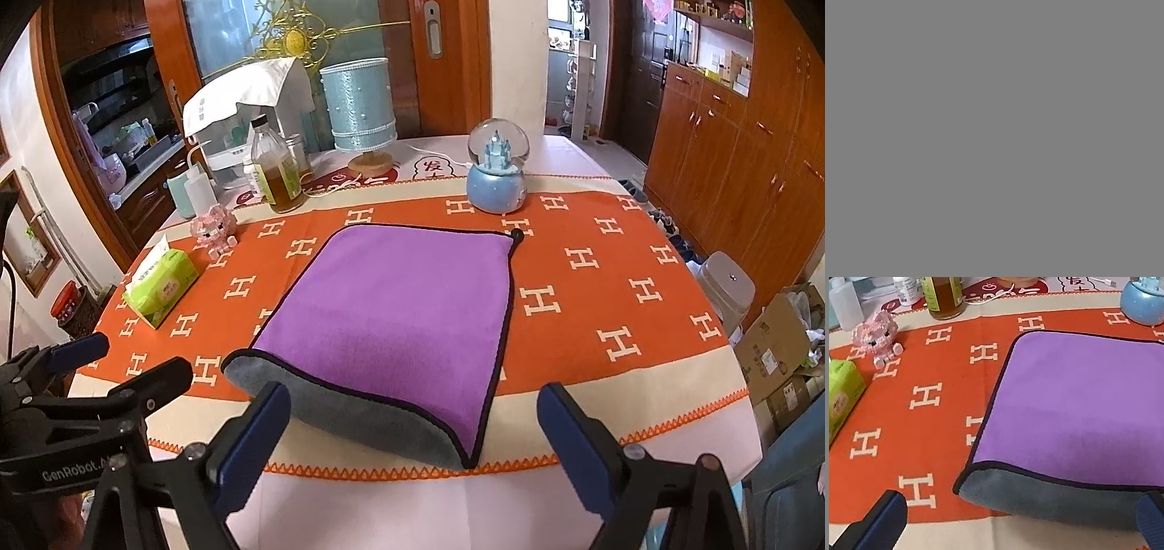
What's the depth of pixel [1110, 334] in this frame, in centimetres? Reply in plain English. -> Its depth is about 45.7 centimetres.
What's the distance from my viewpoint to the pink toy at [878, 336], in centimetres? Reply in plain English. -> 42.5 centimetres, roughly.
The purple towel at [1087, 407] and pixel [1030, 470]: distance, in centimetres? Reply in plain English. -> The distance is about 12.0 centimetres.
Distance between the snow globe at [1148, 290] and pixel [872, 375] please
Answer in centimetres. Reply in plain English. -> ~52.3 centimetres
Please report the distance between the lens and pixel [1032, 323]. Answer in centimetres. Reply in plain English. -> Somewhere near 49.0 centimetres.
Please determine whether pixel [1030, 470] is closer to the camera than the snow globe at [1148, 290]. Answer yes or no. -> yes
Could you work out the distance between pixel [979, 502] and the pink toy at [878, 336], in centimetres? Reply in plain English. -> The distance is about 32.5 centimetres.
